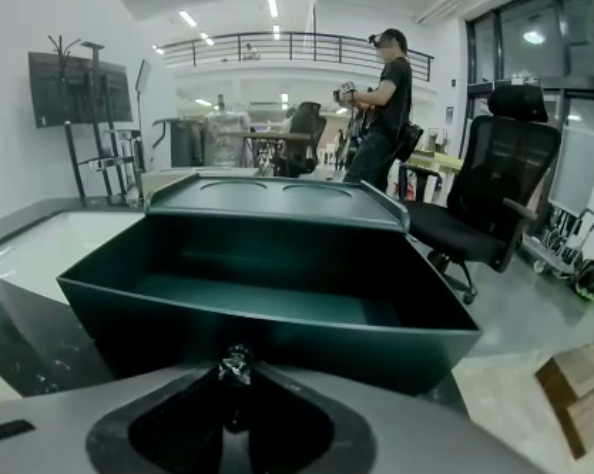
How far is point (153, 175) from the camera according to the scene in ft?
1.240

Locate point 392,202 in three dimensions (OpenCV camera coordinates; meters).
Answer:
(0.095, -0.034, 0.216)

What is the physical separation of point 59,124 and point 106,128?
1.907 feet

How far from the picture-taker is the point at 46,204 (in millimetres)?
392

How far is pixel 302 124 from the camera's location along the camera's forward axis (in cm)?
237.3

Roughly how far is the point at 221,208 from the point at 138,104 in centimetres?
303.2

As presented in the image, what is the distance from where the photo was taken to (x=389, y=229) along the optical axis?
7.52 inches

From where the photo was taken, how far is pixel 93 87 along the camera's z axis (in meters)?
1.181

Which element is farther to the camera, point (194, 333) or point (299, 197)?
point (299, 197)

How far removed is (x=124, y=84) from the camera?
158.2 centimetres

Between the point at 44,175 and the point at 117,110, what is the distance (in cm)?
99.9

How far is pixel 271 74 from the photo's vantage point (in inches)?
180.31

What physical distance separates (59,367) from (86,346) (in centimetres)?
2.7

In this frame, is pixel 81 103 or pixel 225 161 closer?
pixel 81 103

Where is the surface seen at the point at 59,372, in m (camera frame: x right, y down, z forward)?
(-0.159, 0.095, 0.072)

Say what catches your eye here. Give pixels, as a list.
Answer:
- small knob [234,367]

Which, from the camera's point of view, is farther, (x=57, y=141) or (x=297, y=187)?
(x=57, y=141)

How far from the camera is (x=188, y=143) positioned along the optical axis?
258.8 centimetres
